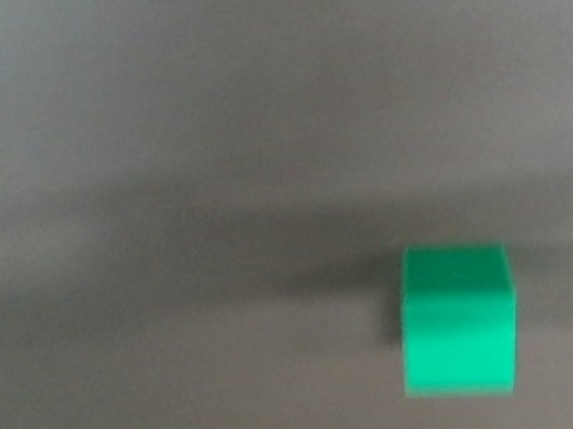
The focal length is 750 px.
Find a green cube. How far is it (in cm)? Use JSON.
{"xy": [460, 302], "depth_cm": 23.2}
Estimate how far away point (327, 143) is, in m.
0.254
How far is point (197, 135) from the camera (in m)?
0.254
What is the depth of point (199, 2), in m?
0.237
